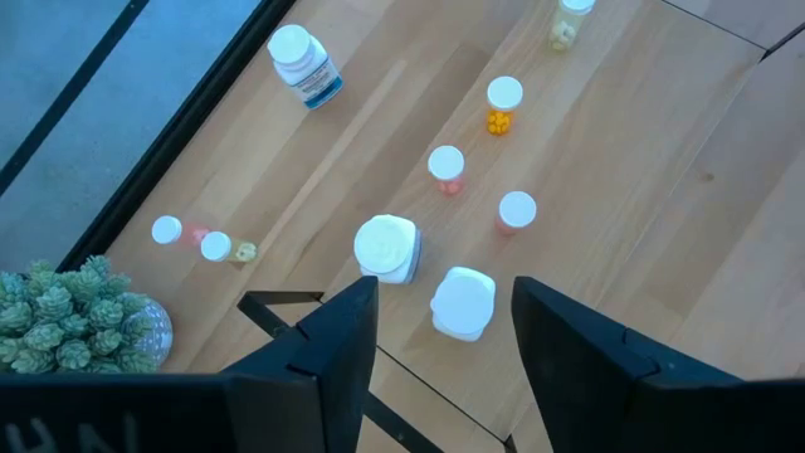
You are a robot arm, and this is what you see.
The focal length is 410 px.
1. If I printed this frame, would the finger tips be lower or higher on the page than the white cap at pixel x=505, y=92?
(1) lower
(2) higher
(1) lower
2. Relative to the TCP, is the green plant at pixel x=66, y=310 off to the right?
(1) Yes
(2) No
(2) No
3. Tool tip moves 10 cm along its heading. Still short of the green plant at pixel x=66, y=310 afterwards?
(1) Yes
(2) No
(1) Yes
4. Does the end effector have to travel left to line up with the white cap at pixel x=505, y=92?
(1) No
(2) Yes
(1) No
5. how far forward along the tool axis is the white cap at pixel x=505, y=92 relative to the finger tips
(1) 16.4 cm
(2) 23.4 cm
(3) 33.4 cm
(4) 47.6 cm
(2) 23.4 cm
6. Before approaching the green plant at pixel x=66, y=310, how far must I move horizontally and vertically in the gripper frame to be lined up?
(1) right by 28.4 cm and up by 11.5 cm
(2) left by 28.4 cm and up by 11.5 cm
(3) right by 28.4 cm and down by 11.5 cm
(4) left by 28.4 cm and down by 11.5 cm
(4) left by 28.4 cm and down by 11.5 cm
